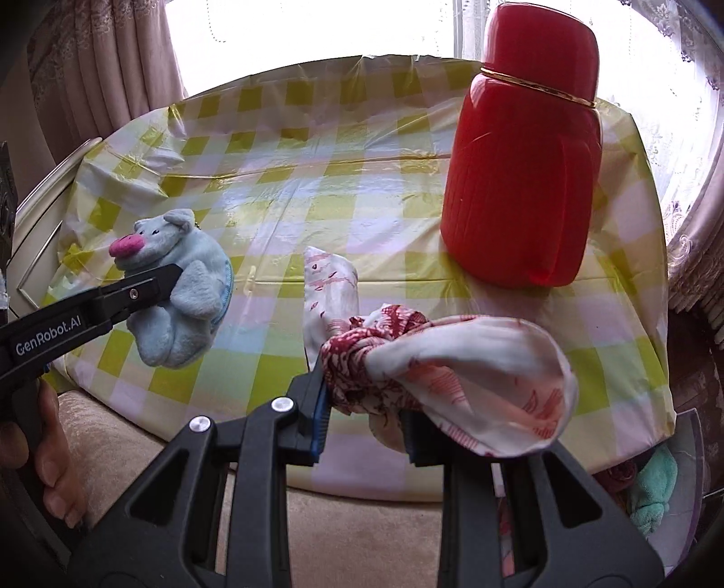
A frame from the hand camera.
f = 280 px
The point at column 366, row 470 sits 14.3 centimeters from the camera.
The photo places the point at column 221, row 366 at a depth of 19.8 centimeters.
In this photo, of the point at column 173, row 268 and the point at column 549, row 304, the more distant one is the point at column 549, row 304.
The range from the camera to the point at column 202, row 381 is 18.9 centimeters.
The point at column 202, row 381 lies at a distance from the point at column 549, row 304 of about 30.4 centimeters.
